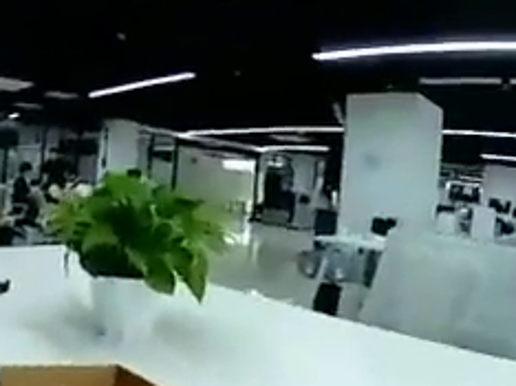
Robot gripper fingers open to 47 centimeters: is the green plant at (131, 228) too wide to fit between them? Nope
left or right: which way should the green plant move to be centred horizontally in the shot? Right
